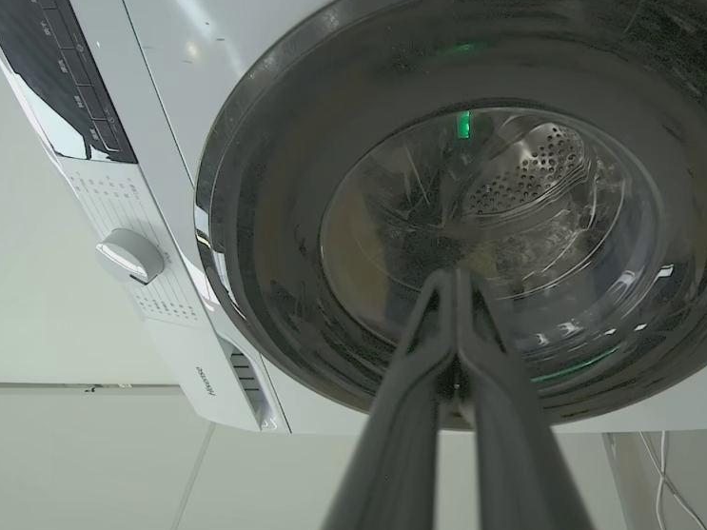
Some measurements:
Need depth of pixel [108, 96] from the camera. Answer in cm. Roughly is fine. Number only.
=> 42
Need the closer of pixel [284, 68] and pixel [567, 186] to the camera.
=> pixel [284, 68]
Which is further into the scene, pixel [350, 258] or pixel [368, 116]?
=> pixel [350, 258]
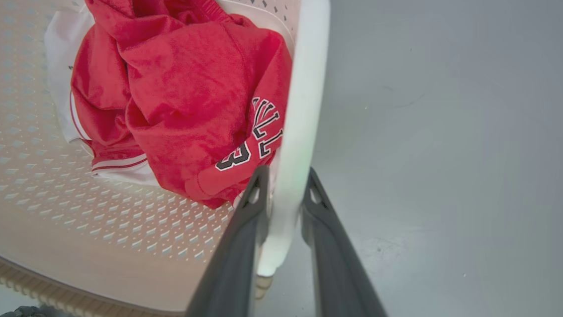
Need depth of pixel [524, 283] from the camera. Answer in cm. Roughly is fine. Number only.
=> 26
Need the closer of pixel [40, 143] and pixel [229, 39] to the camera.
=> pixel [229, 39]
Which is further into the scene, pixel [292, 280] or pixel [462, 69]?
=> pixel [292, 280]
